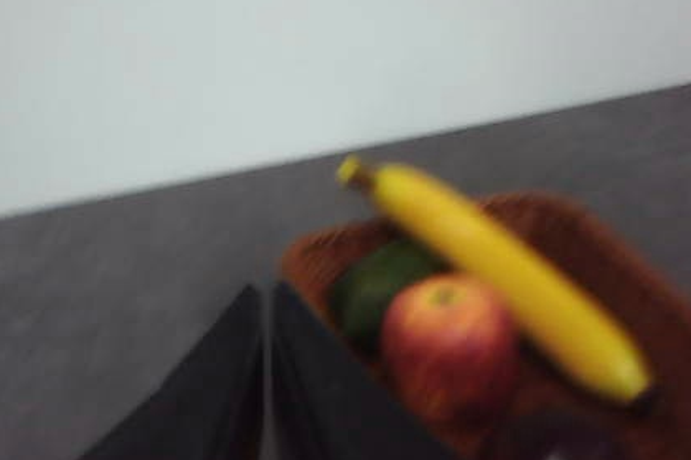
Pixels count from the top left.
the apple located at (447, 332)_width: 6.5 cm.
